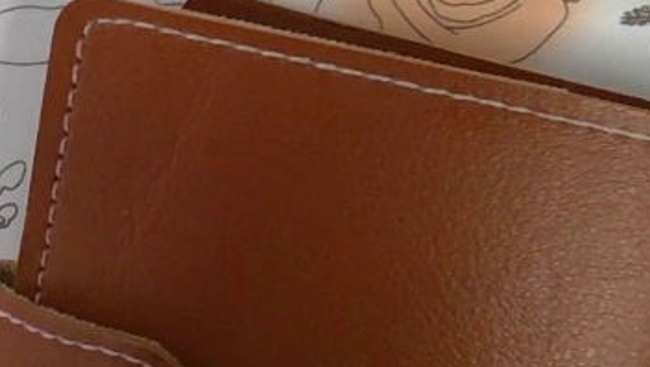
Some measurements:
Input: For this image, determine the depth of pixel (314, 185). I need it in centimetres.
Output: About 9.1 cm.
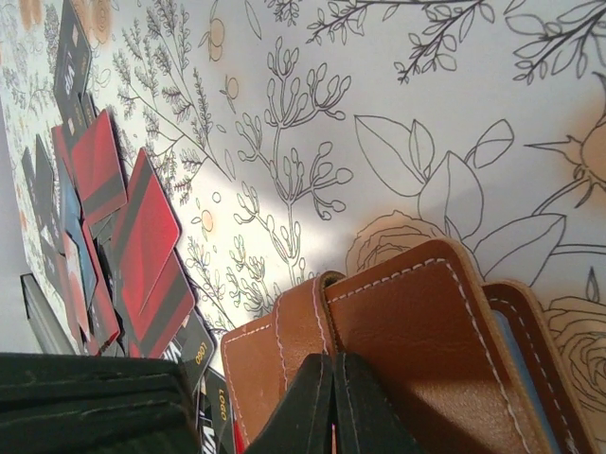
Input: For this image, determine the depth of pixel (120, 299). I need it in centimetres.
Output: About 26.6 cm.
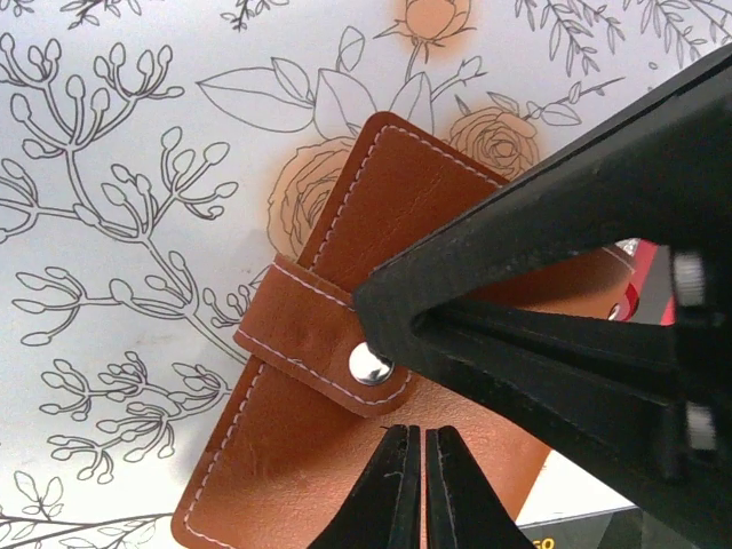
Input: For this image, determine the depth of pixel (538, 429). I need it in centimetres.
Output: About 8.3 cm.
